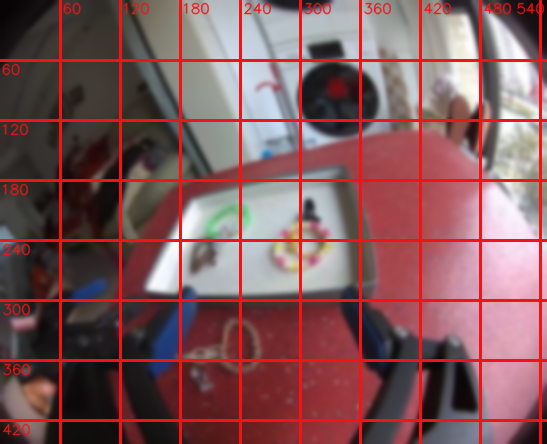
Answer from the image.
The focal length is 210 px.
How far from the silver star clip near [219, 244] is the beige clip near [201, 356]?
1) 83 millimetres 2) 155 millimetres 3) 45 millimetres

2

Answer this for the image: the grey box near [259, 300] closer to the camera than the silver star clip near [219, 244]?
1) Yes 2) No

1

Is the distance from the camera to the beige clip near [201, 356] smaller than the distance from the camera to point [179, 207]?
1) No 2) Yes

2

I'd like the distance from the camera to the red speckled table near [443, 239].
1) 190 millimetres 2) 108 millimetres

1

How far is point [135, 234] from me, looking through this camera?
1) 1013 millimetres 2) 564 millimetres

1

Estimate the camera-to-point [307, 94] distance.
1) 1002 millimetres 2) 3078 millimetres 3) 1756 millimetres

1

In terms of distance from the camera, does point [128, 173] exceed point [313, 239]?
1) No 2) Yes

2

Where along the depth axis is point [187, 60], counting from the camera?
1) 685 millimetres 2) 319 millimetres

1

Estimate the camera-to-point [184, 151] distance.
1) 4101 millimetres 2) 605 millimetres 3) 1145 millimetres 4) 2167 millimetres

3

